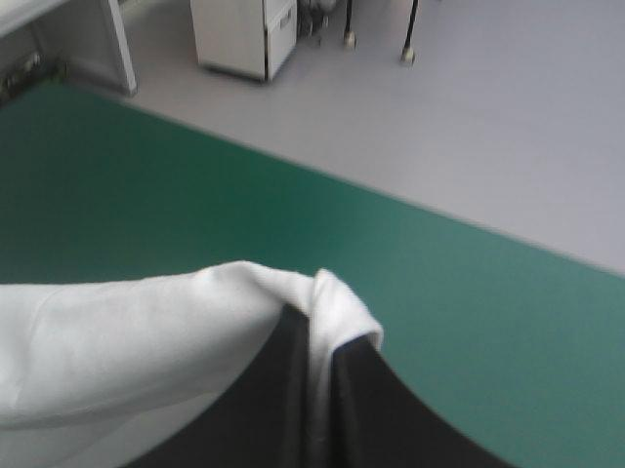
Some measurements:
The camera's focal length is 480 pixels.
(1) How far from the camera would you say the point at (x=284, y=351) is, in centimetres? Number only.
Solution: 9.3
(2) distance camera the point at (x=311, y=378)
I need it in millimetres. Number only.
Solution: 102
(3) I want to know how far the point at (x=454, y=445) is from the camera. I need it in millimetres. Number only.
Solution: 65
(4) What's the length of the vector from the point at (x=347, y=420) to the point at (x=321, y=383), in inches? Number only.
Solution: 1.2
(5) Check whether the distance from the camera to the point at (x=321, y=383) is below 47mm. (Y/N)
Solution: N
